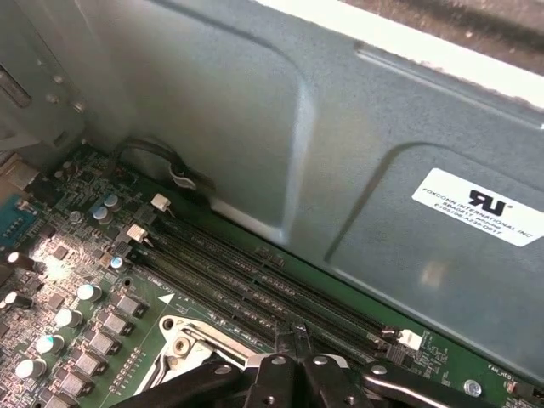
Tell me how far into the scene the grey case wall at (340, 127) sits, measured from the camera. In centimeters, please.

It's about 8.6 cm away.

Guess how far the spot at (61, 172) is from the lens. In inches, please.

Roughly 8.0 in from the viewpoint.

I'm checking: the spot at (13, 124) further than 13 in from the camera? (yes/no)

No

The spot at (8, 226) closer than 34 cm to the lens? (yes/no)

Yes

